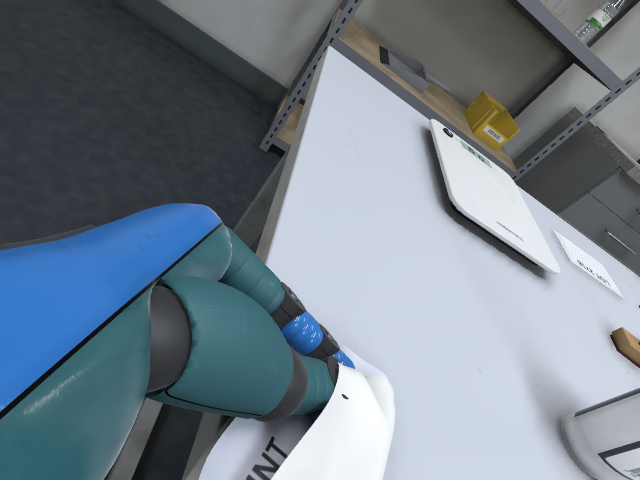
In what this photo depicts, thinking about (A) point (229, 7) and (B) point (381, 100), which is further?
(A) point (229, 7)

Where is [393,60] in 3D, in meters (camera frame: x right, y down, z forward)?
(0.314, -0.767, 1.683)

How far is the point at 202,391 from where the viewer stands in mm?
86

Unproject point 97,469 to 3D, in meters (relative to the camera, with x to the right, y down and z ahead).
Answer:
(-0.035, 0.036, 0.061)

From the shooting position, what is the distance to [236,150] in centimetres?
163.0

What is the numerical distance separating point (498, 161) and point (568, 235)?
3.661ft

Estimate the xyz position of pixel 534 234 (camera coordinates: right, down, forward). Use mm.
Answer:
(261, -7, 480)

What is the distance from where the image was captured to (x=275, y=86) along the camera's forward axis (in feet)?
6.568

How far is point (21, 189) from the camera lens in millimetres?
992

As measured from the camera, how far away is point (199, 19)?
1.846 metres

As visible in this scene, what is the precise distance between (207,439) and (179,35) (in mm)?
2128

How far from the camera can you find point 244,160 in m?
1.618

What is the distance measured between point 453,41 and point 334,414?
202.4cm

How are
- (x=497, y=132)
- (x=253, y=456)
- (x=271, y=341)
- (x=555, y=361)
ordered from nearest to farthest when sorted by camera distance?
(x=271, y=341), (x=253, y=456), (x=555, y=361), (x=497, y=132)

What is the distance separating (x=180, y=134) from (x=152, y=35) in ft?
2.269

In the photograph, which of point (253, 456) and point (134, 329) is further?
point (253, 456)

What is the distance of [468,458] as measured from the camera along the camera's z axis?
21.0 cm

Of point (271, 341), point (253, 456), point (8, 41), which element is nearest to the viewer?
point (271, 341)

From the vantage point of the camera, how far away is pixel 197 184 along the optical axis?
1369 mm

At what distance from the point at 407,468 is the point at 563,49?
212.8 cm

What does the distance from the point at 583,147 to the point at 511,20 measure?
64.4 centimetres

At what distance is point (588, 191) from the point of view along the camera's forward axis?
1614 millimetres

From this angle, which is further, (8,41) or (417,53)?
(417,53)
